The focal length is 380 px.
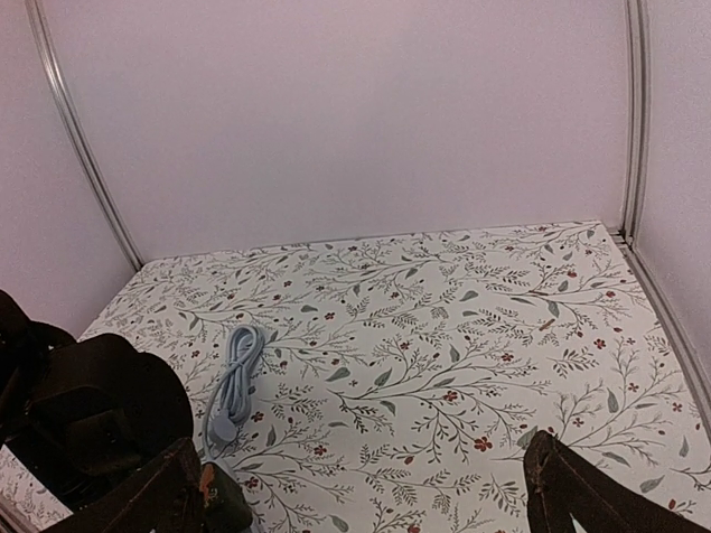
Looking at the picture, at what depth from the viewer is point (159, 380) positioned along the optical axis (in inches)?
6.79

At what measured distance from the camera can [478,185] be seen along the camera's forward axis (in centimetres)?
65.7

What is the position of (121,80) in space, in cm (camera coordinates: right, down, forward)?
(-51.1, -40.6, 65.7)

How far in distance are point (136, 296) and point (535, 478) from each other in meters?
0.924

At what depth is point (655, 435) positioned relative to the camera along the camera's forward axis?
0.291m

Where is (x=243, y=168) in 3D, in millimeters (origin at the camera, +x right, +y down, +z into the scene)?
(-227, -198, 736)

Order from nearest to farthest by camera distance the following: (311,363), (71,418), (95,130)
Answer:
(71,418) < (311,363) < (95,130)

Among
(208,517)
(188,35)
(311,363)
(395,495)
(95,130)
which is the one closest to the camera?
(208,517)

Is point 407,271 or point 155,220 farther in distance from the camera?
point 155,220

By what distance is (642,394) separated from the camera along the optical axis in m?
0.336

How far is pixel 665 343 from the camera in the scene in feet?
1.231

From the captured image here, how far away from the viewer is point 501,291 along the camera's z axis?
0.546m

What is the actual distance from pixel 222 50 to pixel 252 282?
0.449m

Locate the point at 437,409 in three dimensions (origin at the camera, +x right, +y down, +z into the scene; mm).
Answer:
(93, 163, 410)

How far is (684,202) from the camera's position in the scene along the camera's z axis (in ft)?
1.344

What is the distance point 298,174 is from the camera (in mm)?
720

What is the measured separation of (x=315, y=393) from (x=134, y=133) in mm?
696

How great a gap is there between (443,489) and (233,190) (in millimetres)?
683

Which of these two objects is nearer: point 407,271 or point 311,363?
point 311,363

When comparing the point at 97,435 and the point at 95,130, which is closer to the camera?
the point at 97,435

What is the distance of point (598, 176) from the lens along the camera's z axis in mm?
586

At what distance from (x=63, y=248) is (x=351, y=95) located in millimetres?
745

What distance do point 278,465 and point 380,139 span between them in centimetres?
53.4
